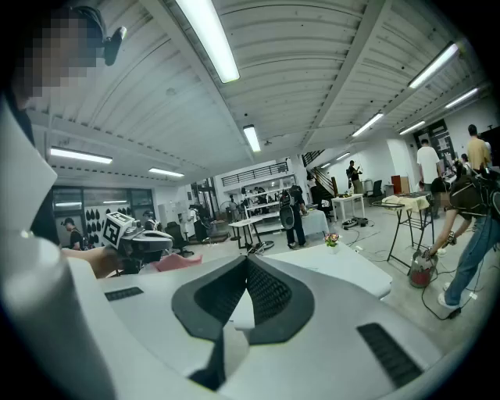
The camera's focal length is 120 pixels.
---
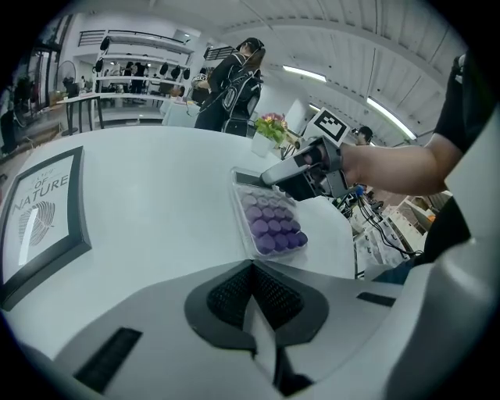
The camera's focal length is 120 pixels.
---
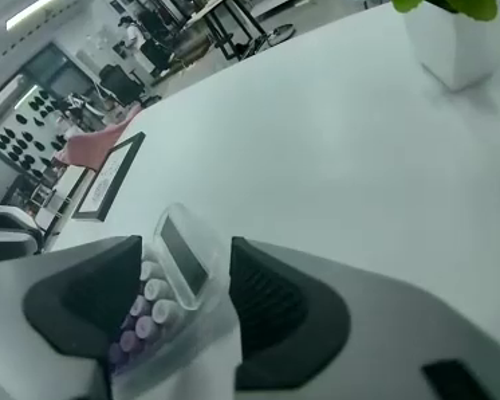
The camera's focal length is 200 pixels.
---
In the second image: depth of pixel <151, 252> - 9cm.
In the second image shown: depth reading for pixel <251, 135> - 462cm.
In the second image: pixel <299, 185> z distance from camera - 22cm.
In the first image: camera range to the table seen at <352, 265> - 51cm.
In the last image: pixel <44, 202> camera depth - 266cm.
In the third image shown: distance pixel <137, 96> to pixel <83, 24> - 259cm.
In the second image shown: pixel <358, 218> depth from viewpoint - 207cm.
